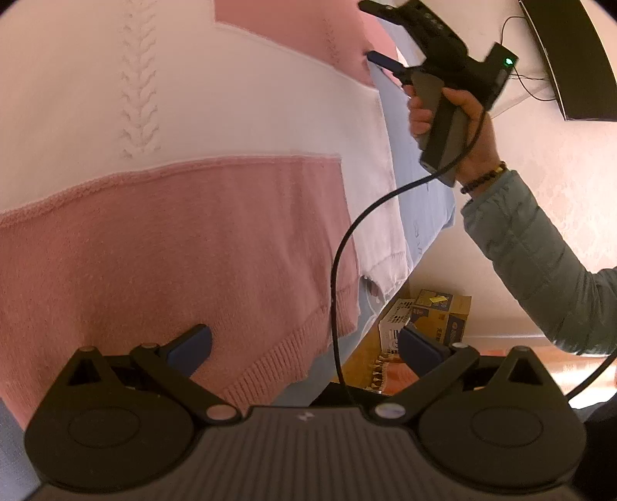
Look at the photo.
The estimated depth of the spot at pixel <191, 319> from the camera is 0.154 m.
The estimated depth of the spot at pixel <457, 101> from the camera is 0.229 m.
The estimated depth of the spot at pixel <213, 381> from the camera is 0.163 m.
The estimated depth of the spot at pixel <437, 224> from the camera is 0.735 m.
